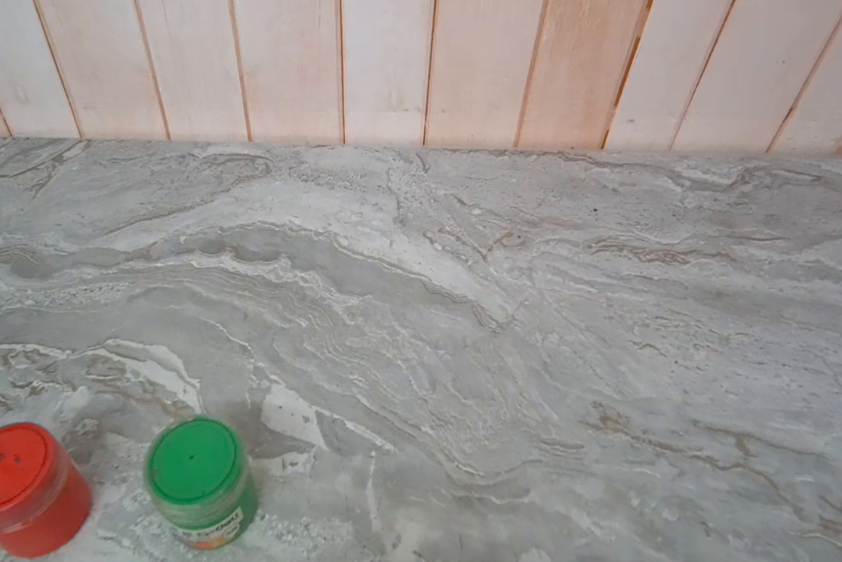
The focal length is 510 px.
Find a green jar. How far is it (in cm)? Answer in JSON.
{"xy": [198, 471], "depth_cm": 16.9}
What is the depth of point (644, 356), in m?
0.238
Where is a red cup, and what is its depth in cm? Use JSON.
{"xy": [16, 484], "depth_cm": 16.9}
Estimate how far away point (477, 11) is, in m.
0.340
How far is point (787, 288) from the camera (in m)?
0.263
